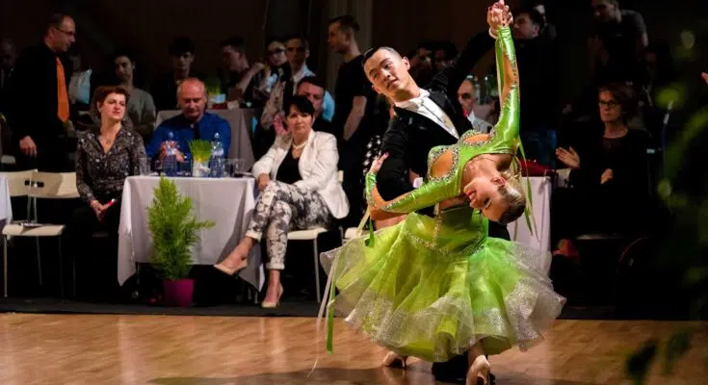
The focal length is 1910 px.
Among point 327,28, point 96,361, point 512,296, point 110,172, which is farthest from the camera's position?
point 327,28

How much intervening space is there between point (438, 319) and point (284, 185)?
5161mm

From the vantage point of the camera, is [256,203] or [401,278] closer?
[401,278]

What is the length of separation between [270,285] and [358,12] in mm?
5407

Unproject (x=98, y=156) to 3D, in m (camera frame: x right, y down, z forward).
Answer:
(-1.50, -0.21, 11.23)

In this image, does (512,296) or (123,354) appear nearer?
(512,296)

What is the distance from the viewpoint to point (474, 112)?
12117 mm

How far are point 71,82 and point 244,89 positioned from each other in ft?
5.17

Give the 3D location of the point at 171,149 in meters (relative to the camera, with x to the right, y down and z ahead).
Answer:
(-1.06, -0.25, 11.08)

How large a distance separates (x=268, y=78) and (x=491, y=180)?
7.97 m

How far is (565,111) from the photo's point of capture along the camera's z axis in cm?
1193

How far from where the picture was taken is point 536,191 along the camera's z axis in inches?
411

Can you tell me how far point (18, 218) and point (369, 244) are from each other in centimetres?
742

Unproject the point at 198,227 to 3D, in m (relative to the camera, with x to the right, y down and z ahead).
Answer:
(-0.87, 0.20, 10.70)

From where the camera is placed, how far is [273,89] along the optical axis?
41.4ft

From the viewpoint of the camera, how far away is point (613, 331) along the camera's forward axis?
8.62 metres

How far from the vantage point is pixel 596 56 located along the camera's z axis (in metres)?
12.1

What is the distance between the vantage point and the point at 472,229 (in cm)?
596

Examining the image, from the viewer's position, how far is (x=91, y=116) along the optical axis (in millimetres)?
13053

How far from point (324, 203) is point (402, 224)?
184 inches

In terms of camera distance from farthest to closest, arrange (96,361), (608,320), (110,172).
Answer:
(110,172) > (608,320) > (96,361)

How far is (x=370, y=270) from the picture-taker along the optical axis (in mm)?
6236

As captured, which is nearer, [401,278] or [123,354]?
[401,278]
